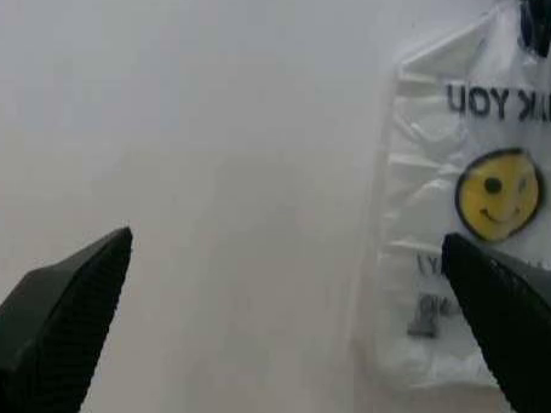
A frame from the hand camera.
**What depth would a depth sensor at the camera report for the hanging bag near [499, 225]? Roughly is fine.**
Around 19 inches.

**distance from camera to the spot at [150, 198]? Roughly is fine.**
18 inches or so.

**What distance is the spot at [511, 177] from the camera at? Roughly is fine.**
That's 19 inches.

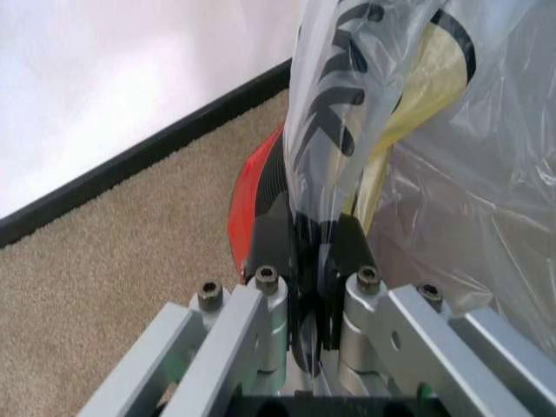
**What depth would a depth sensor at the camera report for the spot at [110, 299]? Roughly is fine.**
Around 18 inches.

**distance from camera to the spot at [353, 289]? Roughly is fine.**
3 inches or so.

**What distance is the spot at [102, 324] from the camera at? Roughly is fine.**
That's 18 inches.

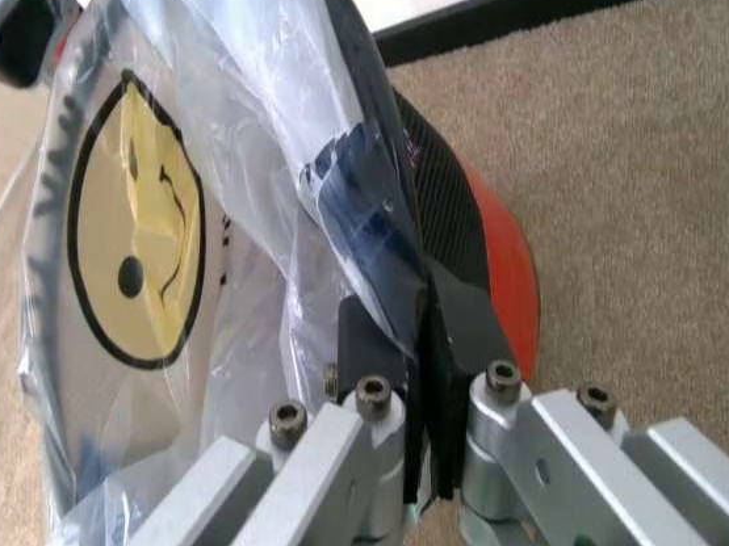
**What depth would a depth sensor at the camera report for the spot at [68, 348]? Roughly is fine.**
Around 8 inches.

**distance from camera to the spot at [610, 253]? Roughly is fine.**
15 inches or so.

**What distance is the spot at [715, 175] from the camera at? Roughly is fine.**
That's 14 inches.

